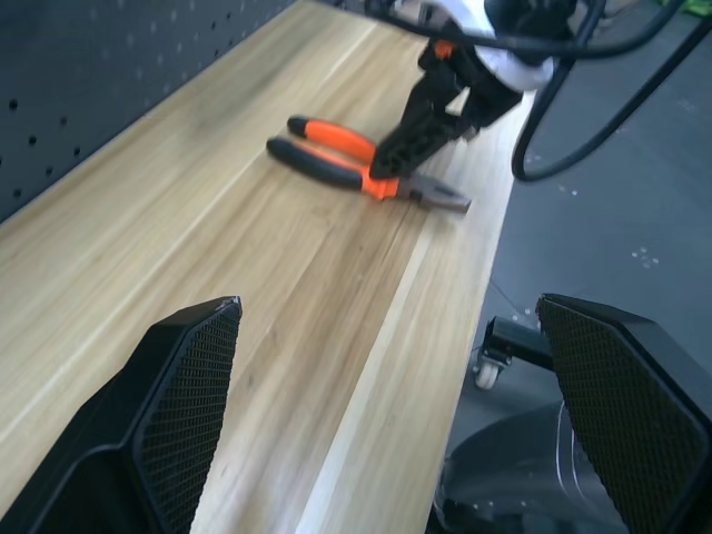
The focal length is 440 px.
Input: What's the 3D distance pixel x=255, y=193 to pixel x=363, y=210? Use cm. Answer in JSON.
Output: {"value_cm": 7.5}
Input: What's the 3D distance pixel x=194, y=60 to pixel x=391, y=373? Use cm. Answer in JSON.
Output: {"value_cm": 30.3}
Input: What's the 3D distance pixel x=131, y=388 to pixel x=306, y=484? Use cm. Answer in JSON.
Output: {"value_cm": 16.0}
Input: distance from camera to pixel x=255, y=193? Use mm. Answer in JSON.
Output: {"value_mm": 299}
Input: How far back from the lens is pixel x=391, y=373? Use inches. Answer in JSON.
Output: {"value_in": 9.4}
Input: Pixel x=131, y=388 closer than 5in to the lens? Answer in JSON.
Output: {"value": true}
